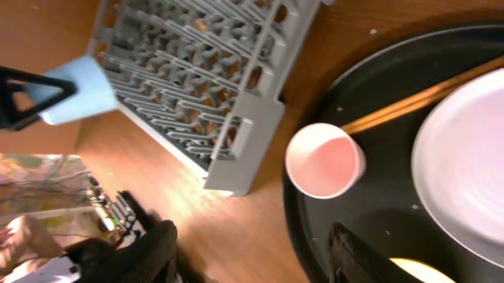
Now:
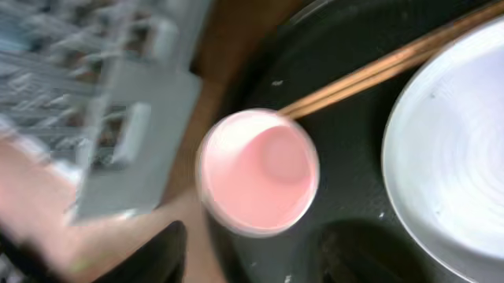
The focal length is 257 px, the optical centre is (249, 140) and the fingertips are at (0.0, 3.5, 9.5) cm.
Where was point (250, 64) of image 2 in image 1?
[321, 95]
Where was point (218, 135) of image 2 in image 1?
[299, 137]
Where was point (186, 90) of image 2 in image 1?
[275, 112]
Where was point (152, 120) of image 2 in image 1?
[253, 130]
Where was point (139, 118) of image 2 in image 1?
[246, 127]
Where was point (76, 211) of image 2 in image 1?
[206, 182]
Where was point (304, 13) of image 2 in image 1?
[361, 63]
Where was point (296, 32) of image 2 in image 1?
[356, 75]
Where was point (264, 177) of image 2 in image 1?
[326, 171]
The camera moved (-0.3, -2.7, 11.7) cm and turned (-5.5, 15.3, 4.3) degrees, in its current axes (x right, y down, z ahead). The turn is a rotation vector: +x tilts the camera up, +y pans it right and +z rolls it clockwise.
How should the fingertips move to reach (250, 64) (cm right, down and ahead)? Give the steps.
Same point in image 1: (321, 95)
Lens distortion: small
Without the rotation = (321, 95) rotated by (5.5, -15.3, -4.3) degrees = (247, 68)
Shift in y = 68 - 64 = 4 px, too small to triangulate
Depth by eye ≈ 23.5 cm
Right of the camera ≈ 0.1 cm
Down from the camera ≈ -7.1 cm
Offset = (right, down, depth) - fingertips = (0.1, -7.1, 23.5) - (0.0, 3.5, 9.5) = (0.1, -10.6, 14.0) cm
Is that point where the fingertips would close? no
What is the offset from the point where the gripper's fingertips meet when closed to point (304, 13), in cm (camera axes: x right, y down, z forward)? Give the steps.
Same point in image 1: (361, 63)
Lens distortion: small, but the shift is too small to rely on once the turn is undone
Depth by eye ≈ 21.5 cm
Right of the camera ≈ 4.6 cm
Down from the camera ≈ -10.8 cm
Offset = (right, down, depth) - fingertips = (4.6, -10.8, 21.5) - (0.0, 3.5, 9.5) = (4.6, -14.3, 12.0) cm
Is that point where the fingertips would close? no
